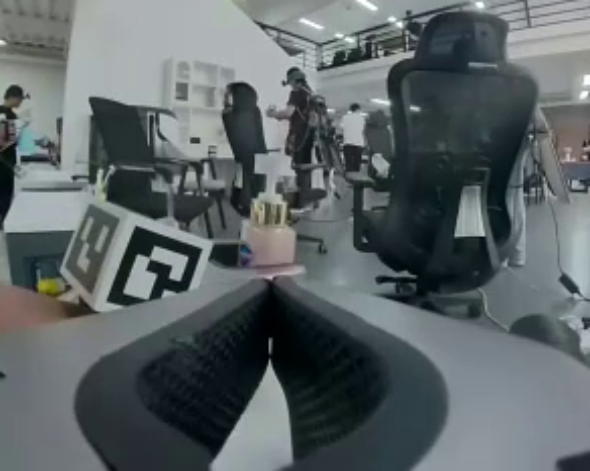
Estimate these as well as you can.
How far back from the lens is the spot at pixel <471, 184>?
Answer: Approx. 38.4 inches.
How far back from the lens is the spot at pixel <399, 154>?
Answer: Approx. 38.8 inches.
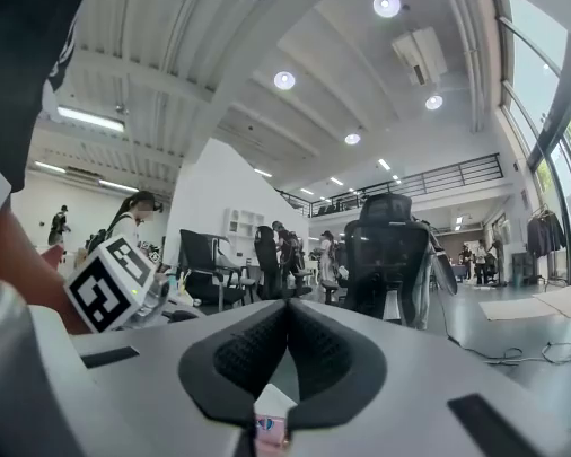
How far back from the lens is the spot at pixel <423, 239>?
Answer: Approx. 32.8 inches.
How far back from the lens is the spot at pixel <401, 310>?
Answer: Approx. 33.5 inches.
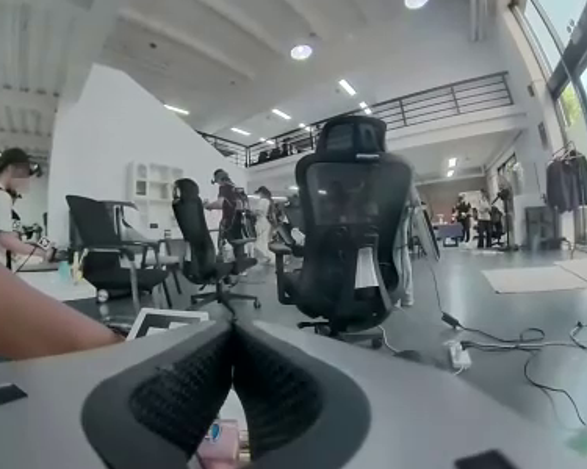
How far back from the lens is the spot at pixel <374, 322>?
Answer: Approx. 45.2 inches.
How far back from the lens is the spot at pixel <285, 293>?
Answer: Approx. 53.9 inches.
